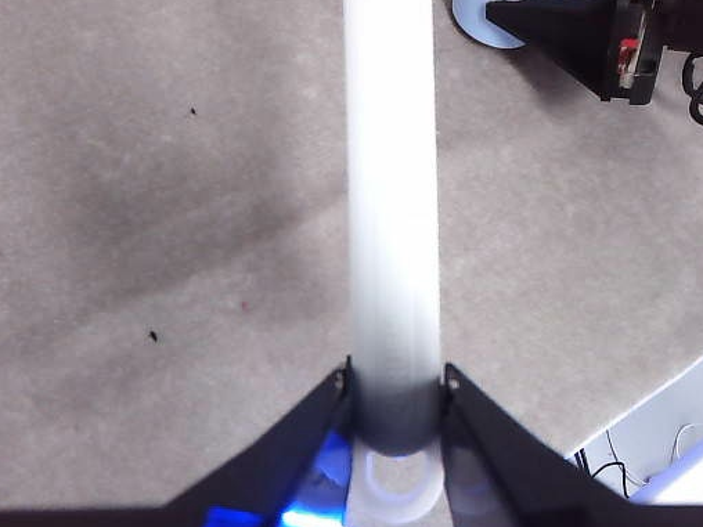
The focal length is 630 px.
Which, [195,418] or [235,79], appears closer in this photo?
[195,418]

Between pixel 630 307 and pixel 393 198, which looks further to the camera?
pixel 630 307

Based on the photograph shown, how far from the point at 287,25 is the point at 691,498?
0.343 meters

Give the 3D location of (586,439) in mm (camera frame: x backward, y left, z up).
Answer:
(-318, -121, -91)

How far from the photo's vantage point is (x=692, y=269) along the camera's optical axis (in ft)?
1.191

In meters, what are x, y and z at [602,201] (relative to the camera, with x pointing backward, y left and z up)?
(-0.366, -0.150, 0.037)

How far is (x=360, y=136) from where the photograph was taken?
4.60 inches

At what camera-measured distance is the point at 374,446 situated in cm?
11.9

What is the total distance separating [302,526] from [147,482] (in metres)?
0.213

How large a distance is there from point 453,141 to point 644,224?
0.126 metres

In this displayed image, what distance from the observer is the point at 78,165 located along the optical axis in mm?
317

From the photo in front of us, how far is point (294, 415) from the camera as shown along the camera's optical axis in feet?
0.351

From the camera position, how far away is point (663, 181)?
37.9 centimetres

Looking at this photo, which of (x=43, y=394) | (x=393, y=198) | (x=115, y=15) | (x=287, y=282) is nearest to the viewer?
(x=393, y=198)

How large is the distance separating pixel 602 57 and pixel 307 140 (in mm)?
163

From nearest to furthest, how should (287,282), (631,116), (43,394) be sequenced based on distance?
(43,394), (287,282), (631,116)

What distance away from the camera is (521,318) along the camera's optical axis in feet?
1.093

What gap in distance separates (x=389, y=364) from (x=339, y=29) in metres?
0.298

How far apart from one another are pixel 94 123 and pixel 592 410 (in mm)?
294

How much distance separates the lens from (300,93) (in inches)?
13.84

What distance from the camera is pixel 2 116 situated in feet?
1.044

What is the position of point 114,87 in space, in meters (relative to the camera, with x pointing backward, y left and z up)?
(-0.333, 0.121, 0.090)

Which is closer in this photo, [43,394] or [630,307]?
[43,394]
